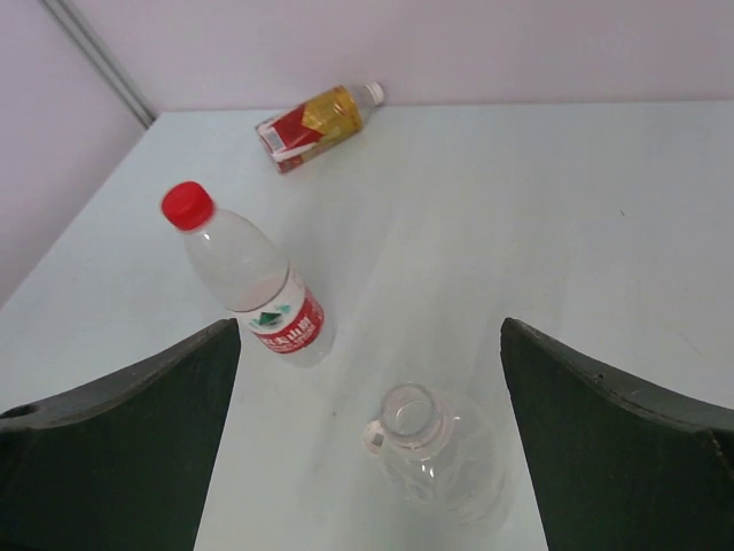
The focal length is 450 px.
The 3D distance between the bottle at (x=243, y=269) and the red-white label at (x=287, y=324) comes to 3 inches.
The camera sees the bottle at (x=243, y=269) at a depth of 13 inches.
Of the red-white label at (x=287, y=324) and the red cap at (x=187, y=206), the one farther from the camera is the red-white label.
